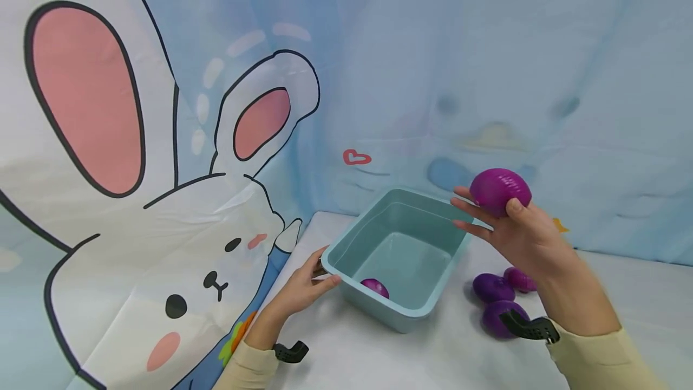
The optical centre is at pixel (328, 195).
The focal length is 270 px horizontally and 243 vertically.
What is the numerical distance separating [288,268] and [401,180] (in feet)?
1.343

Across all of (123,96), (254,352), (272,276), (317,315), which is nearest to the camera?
(123,96)

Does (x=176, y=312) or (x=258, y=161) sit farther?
(x=258, y=161)

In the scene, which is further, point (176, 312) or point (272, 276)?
point (272, 276)

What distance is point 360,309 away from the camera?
616 millimetres

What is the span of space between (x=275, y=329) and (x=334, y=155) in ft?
1.434

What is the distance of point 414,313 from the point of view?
1.429 feet

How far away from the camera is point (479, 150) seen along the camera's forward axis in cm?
55.2

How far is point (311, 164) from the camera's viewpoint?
0.716 meters

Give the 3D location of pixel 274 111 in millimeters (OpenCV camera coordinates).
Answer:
(-110, -190, 542)

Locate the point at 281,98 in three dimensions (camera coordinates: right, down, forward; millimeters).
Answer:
(-97, -221, 549)

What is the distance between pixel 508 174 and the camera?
1.126ft

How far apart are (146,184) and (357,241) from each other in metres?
0.438

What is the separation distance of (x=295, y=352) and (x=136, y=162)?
422 mm

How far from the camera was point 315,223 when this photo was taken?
0.865 meters

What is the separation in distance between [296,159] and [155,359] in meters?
0.507

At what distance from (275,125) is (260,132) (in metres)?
0.045

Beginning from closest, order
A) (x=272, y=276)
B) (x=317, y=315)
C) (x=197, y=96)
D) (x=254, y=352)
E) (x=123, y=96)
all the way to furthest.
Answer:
(x=123, y=96)
(x=197, y=96)
(x=254, y=352)
(x=317, y=315)
(x=272, y=276)

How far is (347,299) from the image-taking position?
2.096ft

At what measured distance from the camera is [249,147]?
509 millimetres

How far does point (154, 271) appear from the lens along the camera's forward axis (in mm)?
381

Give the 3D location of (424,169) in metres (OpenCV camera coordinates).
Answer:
(0.229, -0.067, 0.631)

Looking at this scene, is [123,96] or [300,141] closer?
[123,96]
